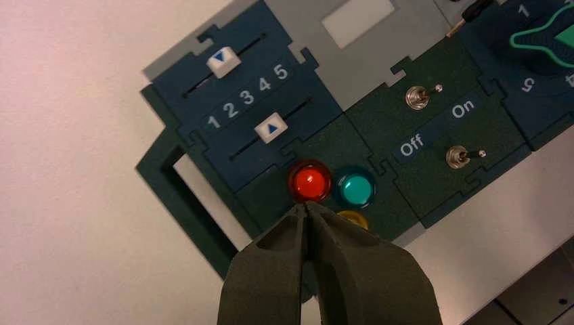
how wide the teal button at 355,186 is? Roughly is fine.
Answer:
2 centimetres
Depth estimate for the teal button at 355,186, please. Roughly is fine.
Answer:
21 centimetres
